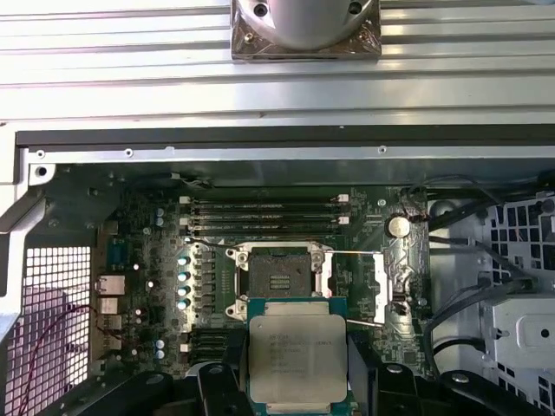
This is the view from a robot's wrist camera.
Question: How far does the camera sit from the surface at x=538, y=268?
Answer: 269 mm

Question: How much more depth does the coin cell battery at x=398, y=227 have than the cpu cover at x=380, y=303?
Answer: 45 mm

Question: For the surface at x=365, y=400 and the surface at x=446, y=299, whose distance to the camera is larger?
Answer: the surface at x=446, y=299

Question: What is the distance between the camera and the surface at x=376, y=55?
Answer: 357 mm

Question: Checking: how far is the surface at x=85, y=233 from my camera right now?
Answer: 289 mm

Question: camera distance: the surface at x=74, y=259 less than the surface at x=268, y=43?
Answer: yes

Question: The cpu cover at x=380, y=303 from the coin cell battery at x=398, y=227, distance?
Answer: 81 mm

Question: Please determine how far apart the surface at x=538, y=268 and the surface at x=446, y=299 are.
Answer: 88 mm

